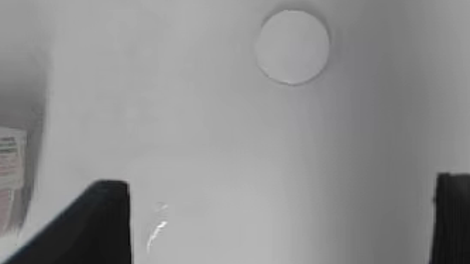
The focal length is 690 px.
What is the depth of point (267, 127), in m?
0.359
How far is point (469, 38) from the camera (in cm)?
36.0
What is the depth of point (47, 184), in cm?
35.9
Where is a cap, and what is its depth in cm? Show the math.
Position in the image: (295, 47)
Edges: (281, 84), (307, 6)
Apparent size = √((307 − 281)² + (84 − 6)²) = 82 px
Actual size ≈ 4.3 cm
Depth = focal length × actual size / apparent size = 690 × 4.3 / 82 = 36.2 cm
